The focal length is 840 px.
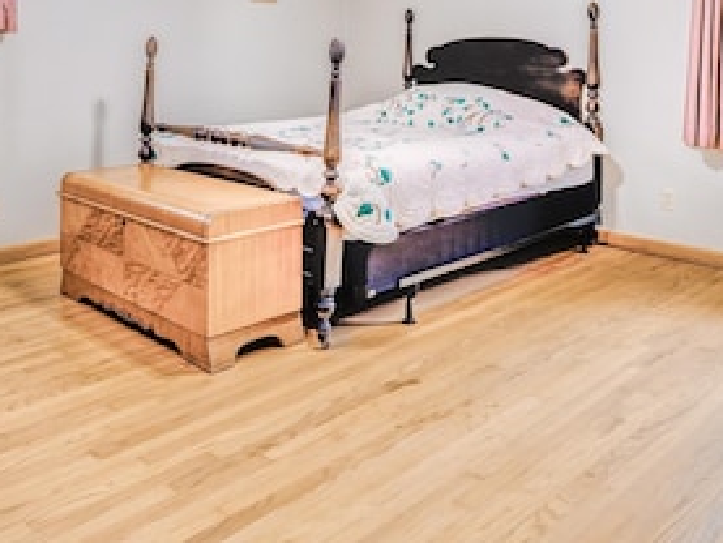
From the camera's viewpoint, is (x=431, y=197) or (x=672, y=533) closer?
(x=672, y=533)

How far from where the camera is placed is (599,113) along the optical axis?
5010mm

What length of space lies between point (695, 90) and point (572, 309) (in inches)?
59.0

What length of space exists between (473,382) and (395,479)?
781 mm

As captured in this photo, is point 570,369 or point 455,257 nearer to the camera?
point 570,369

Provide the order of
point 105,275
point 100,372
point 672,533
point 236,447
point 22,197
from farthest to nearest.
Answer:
point 22,197 → point 105,275 → point 100,372 → point 236,447 → point 672,533

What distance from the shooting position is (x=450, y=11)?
18.3 feet

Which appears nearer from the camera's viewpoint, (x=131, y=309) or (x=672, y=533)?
(x=672, y=533)

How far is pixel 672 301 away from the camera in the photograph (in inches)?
161

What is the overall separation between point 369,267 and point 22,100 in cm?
230

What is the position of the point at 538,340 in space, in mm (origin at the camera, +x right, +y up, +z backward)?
(725, -272, -3546)

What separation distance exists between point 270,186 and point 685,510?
199 centimetres

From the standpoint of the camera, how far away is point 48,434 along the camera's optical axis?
2.60 m

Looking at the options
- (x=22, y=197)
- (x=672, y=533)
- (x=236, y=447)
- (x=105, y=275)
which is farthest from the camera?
(x=22, y=197)

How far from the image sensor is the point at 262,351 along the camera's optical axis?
11.0ft

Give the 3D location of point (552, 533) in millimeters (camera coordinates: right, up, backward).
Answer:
(459, -628, -2149)

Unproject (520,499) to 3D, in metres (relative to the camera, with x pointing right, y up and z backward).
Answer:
(0.41, -0.59, -2.31)

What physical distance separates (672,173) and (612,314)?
53.2 inches

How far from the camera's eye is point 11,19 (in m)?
4.20

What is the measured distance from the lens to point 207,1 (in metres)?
5.23

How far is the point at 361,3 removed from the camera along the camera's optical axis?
6112mm

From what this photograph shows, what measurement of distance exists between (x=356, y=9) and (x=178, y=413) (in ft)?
13.8

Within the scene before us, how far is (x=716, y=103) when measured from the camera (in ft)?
14.5
